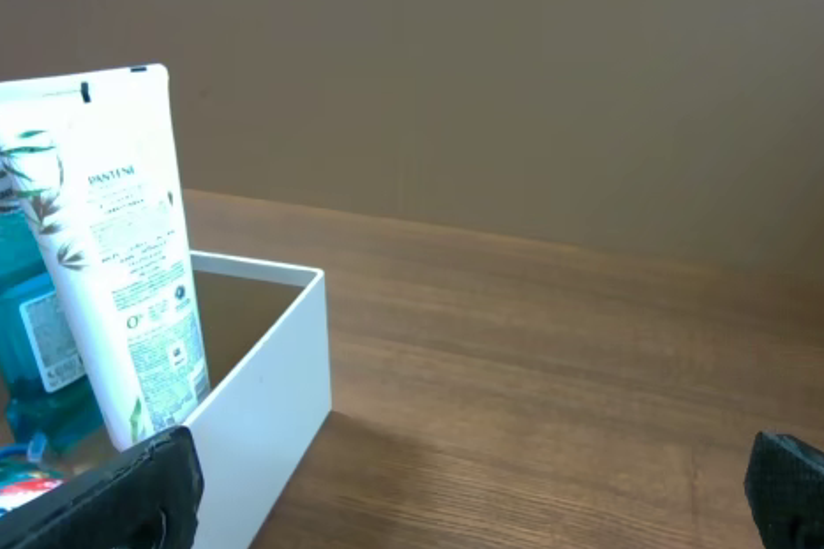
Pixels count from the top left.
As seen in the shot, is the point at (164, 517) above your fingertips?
no

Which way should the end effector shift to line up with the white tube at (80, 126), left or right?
left

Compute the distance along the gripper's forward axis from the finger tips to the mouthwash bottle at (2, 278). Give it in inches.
6.6

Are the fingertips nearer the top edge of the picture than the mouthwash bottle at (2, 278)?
no

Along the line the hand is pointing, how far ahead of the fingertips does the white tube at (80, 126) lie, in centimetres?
15.0

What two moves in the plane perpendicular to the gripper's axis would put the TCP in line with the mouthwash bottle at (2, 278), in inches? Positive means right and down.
-9.3, 2.2

